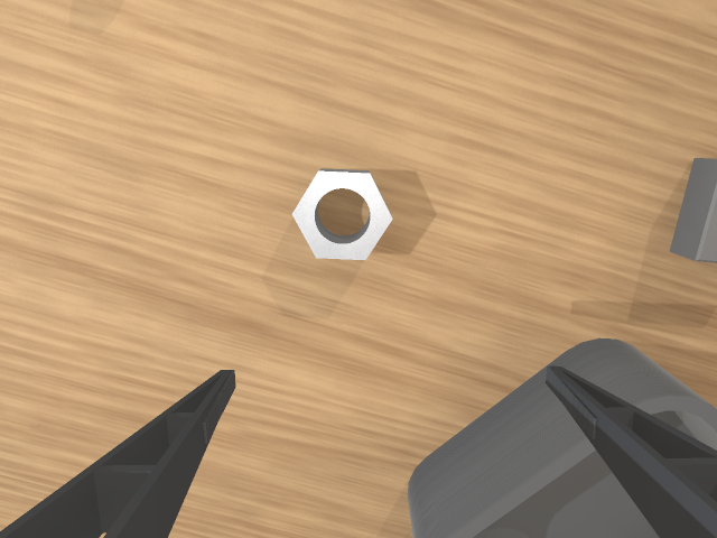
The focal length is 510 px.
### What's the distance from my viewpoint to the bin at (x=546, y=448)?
It's about 21.7 cm away.

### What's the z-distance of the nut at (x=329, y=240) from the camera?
I'd estimate 22.6 cm.

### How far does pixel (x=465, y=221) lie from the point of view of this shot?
24.3 cm.

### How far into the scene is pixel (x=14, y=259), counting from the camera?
About 24.9 cm from the camera.

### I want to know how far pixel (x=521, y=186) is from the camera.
It's about 23.9 cm away.

